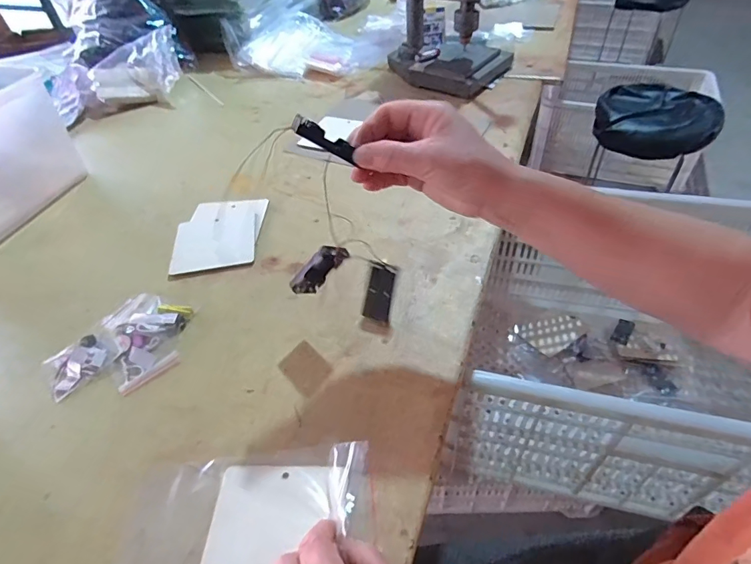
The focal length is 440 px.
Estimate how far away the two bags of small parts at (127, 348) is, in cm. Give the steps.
Edge pixels: (55, 402), (186, 306)
Physical span ≈ 16.2 cm
Span in pixels = √((186 - 55)² + (402 - 306)²) = 162 px
Distance from the camera = focal length · physical span / span in pixels = 440 · 16.2 / 162 = 44.0 cm
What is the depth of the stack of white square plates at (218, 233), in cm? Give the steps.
Edge pixels: (168, 275), (268, 200)
Physical span ≈ 15.8 cm
Span in pixels = √((268 - 168)² + (275 - 200)²) = 125 px
Distance from the camera = focal length · physical span / span in pixels = 440 · 15.8 / 125 = 55.6 cm
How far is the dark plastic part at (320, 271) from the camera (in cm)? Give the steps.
Edge pixels: (339, 246), (296, 293)
Physical span ≈ 5.8 cm
Span in pixels = √((339 - 296)² + (293 - 246)²) = 64 px
Distance from the camera = focal length · physical span / span in pixels = 440 · 5.8 / 64 = 39.9 cm
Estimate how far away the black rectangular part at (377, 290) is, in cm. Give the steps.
Edge pixels: (384, 263), (374, 322)
Physical span ≈ 6.0 cm
Span in pixels = √((384 - 374)² + (322 - 263)²) = 60 px
Distance from the camera = focal length · physical span / span in pixels = 440 · 6.0 / 60 = 44.0 cm
